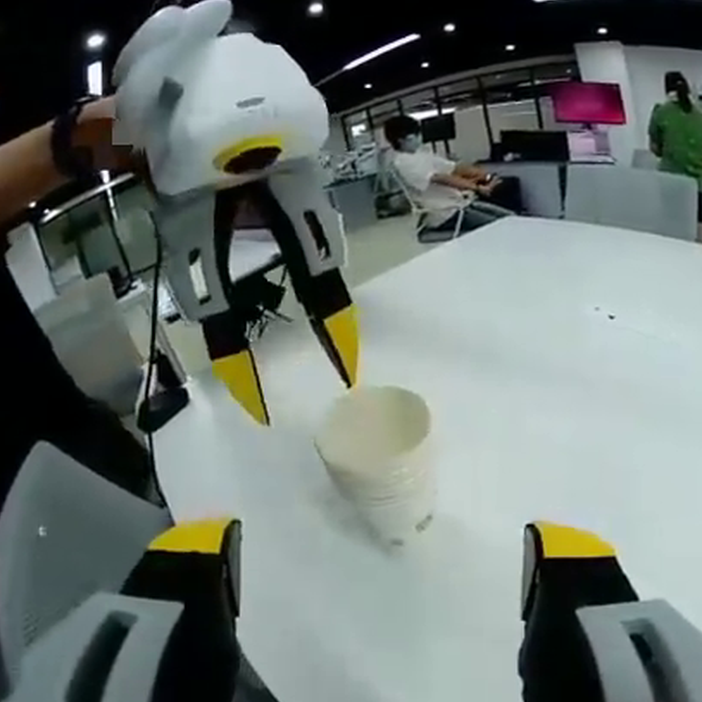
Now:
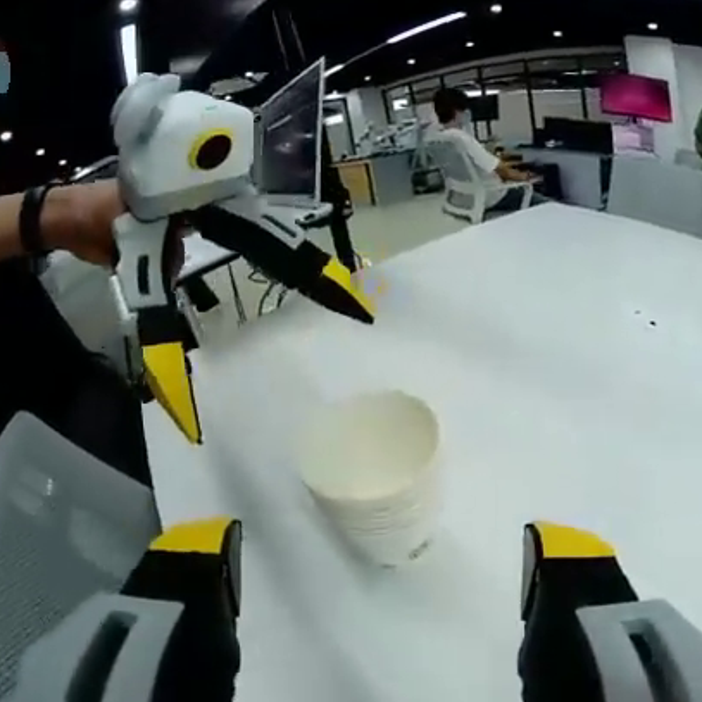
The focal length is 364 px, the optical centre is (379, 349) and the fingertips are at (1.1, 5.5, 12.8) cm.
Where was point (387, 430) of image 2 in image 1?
[387, 417]
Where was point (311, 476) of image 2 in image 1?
[328, 452]
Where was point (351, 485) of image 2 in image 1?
[360, 460]
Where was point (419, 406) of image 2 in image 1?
[414, 398]
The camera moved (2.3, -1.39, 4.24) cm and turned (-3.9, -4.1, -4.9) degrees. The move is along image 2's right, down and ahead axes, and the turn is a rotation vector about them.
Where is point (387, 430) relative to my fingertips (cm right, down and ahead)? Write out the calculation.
Match in image 1: (387, 417)
Lens distortion: small
With the camera's turn undone = (387, 417) rotated by (3.9, 4.1, 4.9) degrees = (408, 393)
Disparity in y = 393 - 430 = -37 px
Pixels from centre = 393 - 349 = 44 px
Depth = (focal length · move down - pixels from centre · move ahead) / disparity = (364 · (-1.39) - 44 · 4.24) / (-37) = (-505.96 - 186.56) / (-37) = -692.52 / (-37) = 18.7 cm
Right of the camera = (x - centre x) · depth / focal length = (387 - 379) · 18.7 / 364 = 0.4 cm
Down from the camera = (y - centre y) · depth / focal length = (430 - 349) · 18.7 / 364 = 4.2 cm
Offset = (right, down, depth) - fingertips = (0.4, 4.2, 18.7) - (1.1, 5.5, 12.8) = (-0.7, -1.3, 5.9) cm
Would the fingertips close on that exact spot? no
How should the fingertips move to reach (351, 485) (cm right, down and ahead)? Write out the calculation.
Match in image 1: (360, 460)
Lens distortion: small
With the camera's turn undone = (360, 460) rotated by (3.9, 4.1, 4.9) degrees = (378, 432)
Disparity in y = 432 - 485 = -53 px
Pixels from centre = 432 - 349 = 83 px
Depth = (focal length · move down - pixels from centre · move ahead) / disparity = (364 · (-1.39) - 83 · 4.24) / (-53) = (-505.96 - 351.92) / (-53) = -857.88 / (-53) = 16.2 cm
Right of the camera ≈ -1.3 cm
Down from the camera ≈ 6.4 cm
Offset = (right, down, depth) - fingertips = (-1.3, 6.4, 16.2) - (1.1, 5.5, 12.8) = (-2.4, 0.9, 3.4) cm
Would the fingertips close on that exact spot? no
